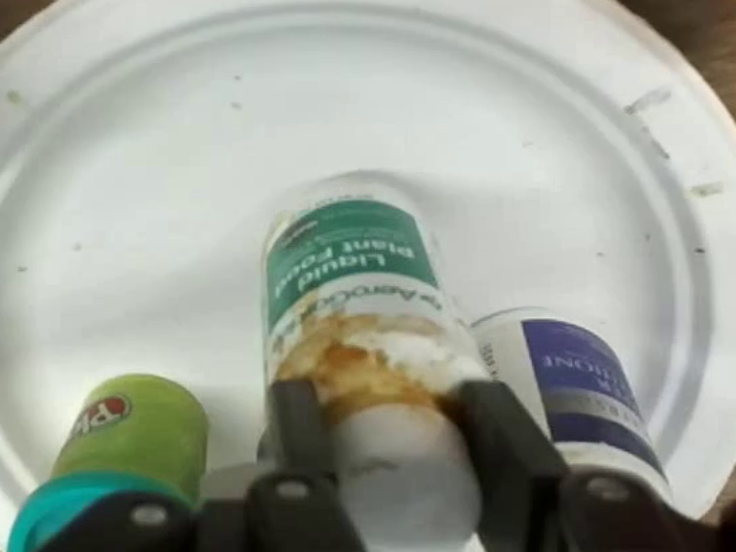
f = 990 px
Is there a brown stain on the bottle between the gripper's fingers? Yes, there is.
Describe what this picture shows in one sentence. A gripper is at a white bottle of liquid plant food with a brown stain, which lies on a round white plate between a green Play-Doh tub with a teal lid and a white bottle with a blue-purple label.
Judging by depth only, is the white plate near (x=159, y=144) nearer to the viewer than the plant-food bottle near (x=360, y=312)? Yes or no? no
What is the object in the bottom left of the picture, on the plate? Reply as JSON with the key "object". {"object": "green Play-Doh tub with a teal lid"}
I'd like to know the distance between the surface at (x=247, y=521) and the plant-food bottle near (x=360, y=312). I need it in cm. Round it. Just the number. 6
